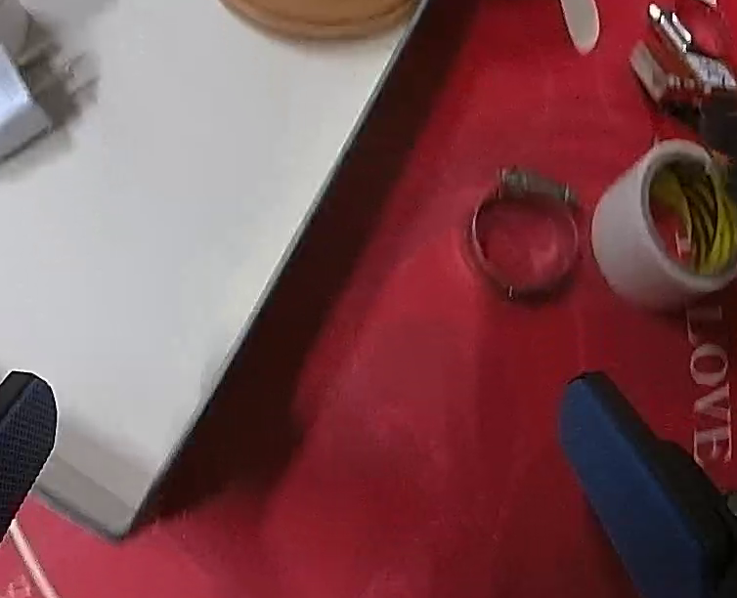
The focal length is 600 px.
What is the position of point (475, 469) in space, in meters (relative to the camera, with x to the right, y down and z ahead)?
(0.031, 0.050, 0.168)

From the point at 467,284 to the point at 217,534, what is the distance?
102mm

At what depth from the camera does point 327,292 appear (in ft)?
0.569

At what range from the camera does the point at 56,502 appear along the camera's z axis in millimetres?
119

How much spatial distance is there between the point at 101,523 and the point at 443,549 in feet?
0.303

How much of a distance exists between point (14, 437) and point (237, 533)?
8.2 cm

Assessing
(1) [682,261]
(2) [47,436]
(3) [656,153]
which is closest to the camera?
(2) [47,436]

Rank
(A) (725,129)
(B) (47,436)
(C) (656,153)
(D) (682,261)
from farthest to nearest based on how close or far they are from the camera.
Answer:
1. (D) (682,261)
2. (C) (656,153)
3. (A) (725,129)
4. (B) (47,436)

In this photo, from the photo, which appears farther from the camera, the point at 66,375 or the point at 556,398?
the point at 556,398

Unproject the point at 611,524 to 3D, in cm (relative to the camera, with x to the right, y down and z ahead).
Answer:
(4.2, 4.0, 9.3)

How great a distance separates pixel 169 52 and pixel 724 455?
236 millimetres

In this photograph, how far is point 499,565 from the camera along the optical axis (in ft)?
0.531

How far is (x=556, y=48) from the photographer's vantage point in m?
0.206

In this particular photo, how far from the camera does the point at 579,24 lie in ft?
0.692

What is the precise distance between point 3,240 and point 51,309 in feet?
0.092

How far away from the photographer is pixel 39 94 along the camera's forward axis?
0.561 ft

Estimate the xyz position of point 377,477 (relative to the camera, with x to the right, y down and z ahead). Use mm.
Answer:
(3, 50, 164)

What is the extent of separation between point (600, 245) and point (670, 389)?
5.4 cm

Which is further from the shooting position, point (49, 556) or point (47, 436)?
point (49, 556)

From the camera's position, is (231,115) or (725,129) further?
(231,115)

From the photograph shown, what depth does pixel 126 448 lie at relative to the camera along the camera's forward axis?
0.503ft

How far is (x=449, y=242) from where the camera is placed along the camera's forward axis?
7.16 inches

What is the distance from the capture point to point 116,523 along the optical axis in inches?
4.90
